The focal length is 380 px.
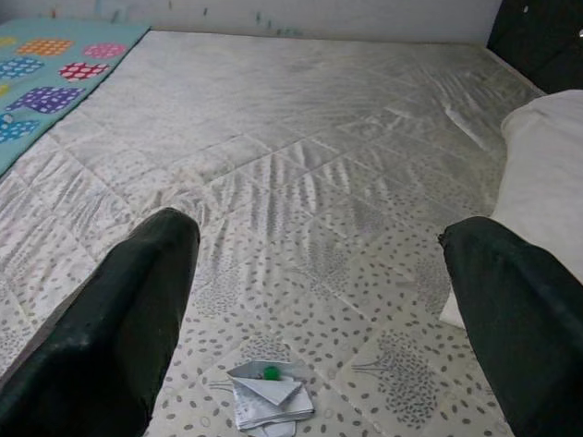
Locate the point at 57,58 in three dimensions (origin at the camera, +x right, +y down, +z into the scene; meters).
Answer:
(-0.665, -0.454, 1.064)

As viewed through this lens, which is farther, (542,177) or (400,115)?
(400,115)

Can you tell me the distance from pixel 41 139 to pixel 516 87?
124.1cm

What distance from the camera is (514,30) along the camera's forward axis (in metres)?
1.20

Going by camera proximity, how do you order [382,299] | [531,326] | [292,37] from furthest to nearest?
[292,37], [382,299], [531,326]

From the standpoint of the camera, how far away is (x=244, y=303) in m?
0.49

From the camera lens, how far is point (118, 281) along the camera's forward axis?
0.211 ft

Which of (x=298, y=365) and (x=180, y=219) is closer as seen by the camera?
(x=180, y=219)

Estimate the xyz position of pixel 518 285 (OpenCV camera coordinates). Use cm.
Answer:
(4.3, 1.3, 7.2)

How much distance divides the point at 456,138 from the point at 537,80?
473 mm

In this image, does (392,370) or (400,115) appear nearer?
(392,370)

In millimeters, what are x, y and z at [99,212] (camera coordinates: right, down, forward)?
(-315, -10, 614)

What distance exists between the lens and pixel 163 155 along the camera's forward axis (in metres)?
0.74

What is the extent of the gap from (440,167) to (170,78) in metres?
0.73

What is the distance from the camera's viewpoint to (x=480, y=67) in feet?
3.93

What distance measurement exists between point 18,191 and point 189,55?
69.7cm

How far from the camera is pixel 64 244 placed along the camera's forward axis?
559mm

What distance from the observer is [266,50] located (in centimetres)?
121.8

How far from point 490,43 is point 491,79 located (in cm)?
28.0

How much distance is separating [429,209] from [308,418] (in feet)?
1.35

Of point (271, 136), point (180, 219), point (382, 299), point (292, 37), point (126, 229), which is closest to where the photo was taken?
point (180, 219)

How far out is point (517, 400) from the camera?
0.242 ft

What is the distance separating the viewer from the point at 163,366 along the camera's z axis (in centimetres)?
7.8
